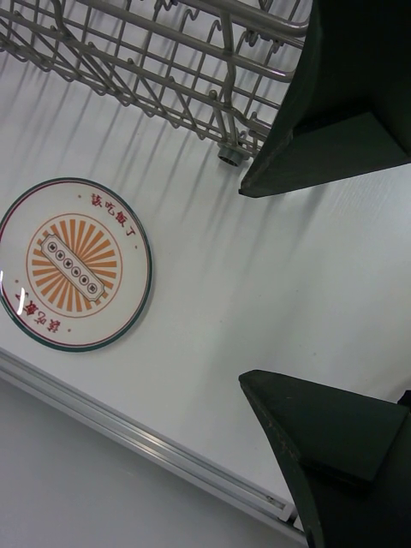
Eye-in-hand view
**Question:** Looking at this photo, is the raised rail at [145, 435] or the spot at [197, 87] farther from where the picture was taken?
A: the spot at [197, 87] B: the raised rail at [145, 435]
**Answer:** B

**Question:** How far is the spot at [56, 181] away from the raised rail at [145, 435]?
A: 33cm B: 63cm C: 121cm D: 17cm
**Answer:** A

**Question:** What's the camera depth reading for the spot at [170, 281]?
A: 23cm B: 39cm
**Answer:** B

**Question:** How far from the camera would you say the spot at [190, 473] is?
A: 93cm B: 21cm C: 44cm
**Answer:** C

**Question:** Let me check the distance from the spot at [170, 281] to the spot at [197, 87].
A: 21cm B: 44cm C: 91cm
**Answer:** A

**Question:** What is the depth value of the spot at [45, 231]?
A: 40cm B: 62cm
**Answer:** A

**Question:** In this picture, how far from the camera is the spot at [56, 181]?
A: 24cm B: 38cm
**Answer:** B

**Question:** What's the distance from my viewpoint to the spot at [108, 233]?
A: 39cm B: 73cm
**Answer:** A

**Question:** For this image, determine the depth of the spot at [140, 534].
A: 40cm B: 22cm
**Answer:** A

